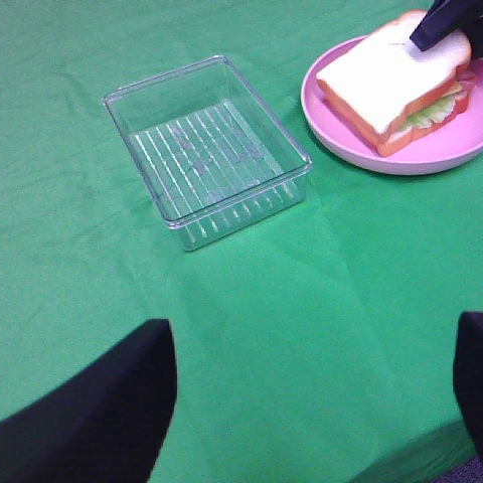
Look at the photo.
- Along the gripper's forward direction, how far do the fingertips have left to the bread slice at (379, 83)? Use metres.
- 0.406 metres
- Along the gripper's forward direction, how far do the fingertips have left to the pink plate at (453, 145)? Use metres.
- 0.386 metres
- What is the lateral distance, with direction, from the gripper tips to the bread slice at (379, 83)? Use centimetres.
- 7.3 centimetres to the right
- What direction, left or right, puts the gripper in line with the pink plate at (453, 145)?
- right
